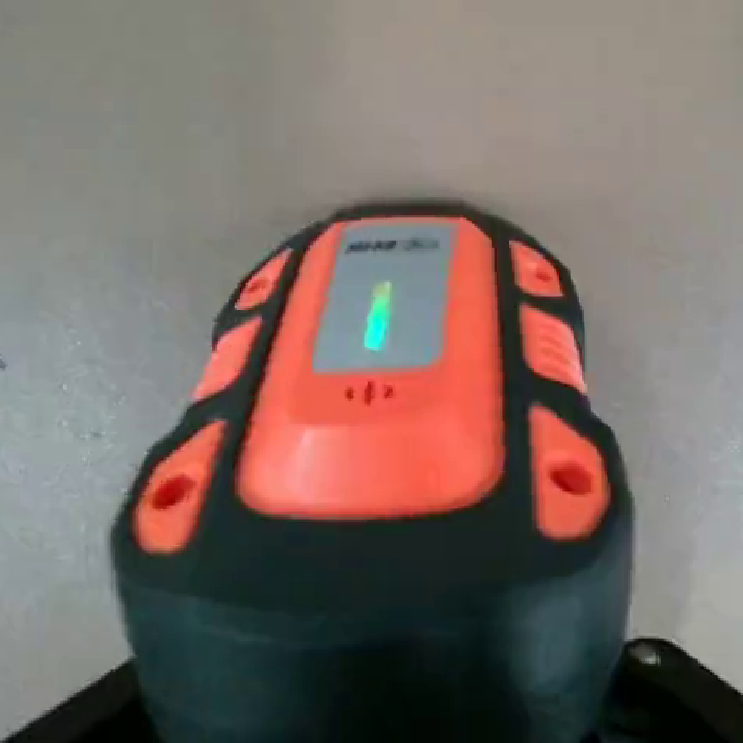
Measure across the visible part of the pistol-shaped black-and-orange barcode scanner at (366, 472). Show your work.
True size ≈ 6.3 cm
Opposite edges: (140, 472), (623, 472)
Apparent size = 623 - 140 = 483 px
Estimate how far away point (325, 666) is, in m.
0.062
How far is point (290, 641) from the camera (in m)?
0.061
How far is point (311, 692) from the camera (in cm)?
6.3
